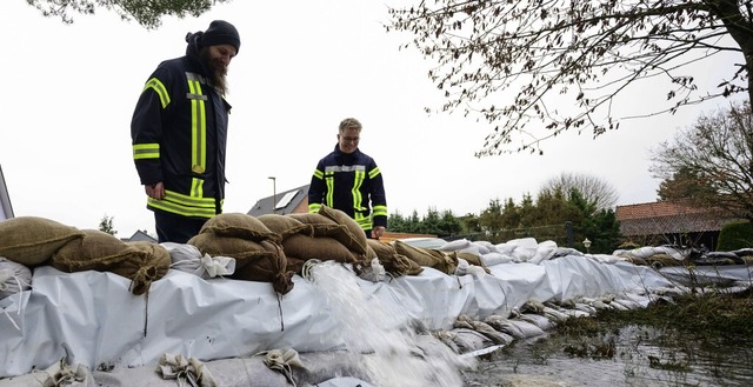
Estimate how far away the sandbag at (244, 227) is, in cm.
216.6
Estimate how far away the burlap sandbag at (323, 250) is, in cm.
247.3
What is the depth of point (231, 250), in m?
2.117
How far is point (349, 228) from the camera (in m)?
2.686
